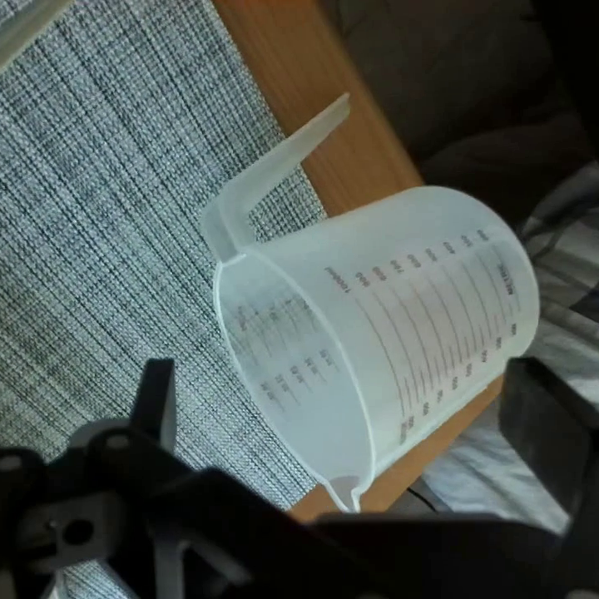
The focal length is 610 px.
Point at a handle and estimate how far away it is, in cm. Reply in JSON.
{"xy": [227, 234], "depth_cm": 31.1}
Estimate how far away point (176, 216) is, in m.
0.312
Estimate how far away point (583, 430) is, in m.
0.126
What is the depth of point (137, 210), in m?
0.301
